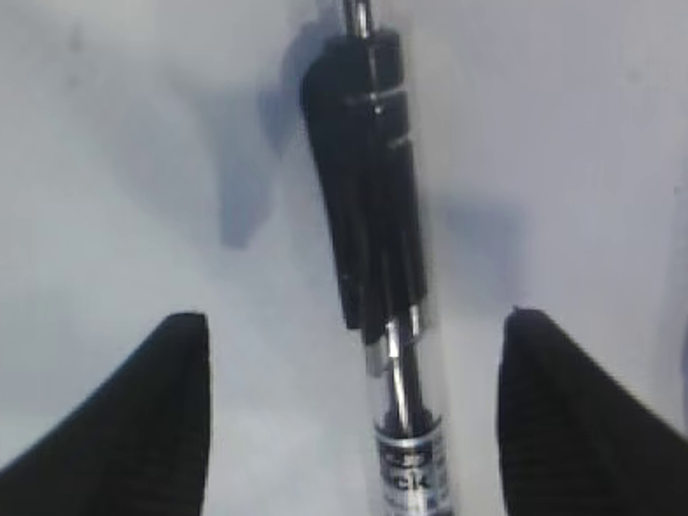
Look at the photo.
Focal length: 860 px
Projected onto the approach axis, the distance from the fingertips to the pen at (356,100) comes to 2 centimetres.
For a straight-on approach to the pen at (356,100), shift the end effector 0 centimetres right and 3 centimetres up.
